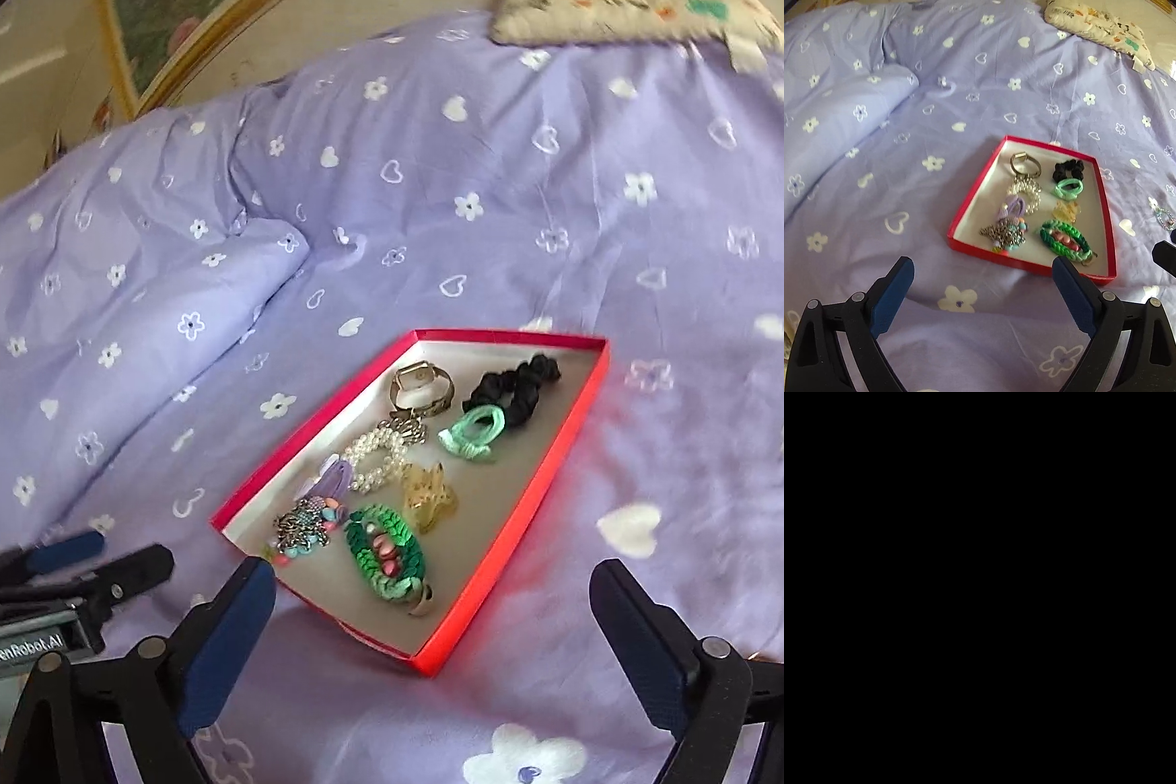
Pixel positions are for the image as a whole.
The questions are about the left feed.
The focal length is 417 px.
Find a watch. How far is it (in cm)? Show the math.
Location: (420, 386)
Opposite edges: (389, 391), (453, 387)
Apparent span = √((453 - 389)² + (391 - 387)²) = 64 px
Actual span ≈ 6.0 cm
Distance = focal length × actual span / apparent span = 417 × 6.0 / 64 = 39.1 cm
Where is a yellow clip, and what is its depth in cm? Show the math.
Location: (429, 501)
Opposite edges: (427, 466), (429, 531)
Apparent span = √((429 - 427)² + (531 - 466)²) = 65 px
Actual span ≈ 4.0 cm
Distance = focal length × actual span / apparent span = 417 × 4.0 / 65 = 25.7 cm
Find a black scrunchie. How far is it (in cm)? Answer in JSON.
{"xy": [519, 381], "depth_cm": 31.1}
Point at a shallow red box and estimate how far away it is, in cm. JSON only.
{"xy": [527, 494], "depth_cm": 22.1}
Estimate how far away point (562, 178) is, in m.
0.431
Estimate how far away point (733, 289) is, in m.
0.320
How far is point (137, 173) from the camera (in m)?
0.562
